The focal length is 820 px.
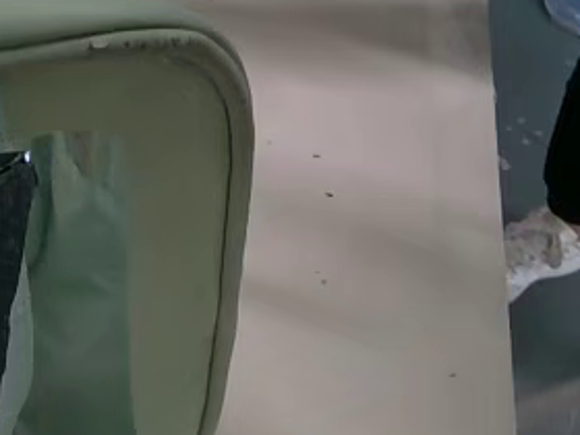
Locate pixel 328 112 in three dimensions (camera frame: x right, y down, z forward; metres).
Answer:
(0.016, -0.043, 0.333)

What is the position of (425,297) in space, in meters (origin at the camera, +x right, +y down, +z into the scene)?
(0.045, 0.026, 0.279)

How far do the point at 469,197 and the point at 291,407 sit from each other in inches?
4.60

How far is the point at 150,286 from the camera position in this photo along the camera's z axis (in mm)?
163

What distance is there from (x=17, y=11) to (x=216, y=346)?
95 millimetres

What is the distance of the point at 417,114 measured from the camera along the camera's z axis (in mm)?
342

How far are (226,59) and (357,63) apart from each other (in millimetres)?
237

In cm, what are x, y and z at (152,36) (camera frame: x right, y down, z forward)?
(-2.0, -2.7, 11.8)

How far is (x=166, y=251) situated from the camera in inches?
6.21

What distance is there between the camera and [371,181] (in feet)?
1.018

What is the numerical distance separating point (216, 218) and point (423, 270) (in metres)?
0.144

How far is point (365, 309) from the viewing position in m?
0.271

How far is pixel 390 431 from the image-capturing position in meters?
0.243

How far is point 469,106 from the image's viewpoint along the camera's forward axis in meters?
0.351

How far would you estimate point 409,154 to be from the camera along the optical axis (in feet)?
1.064

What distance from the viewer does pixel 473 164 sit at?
0.328 metres
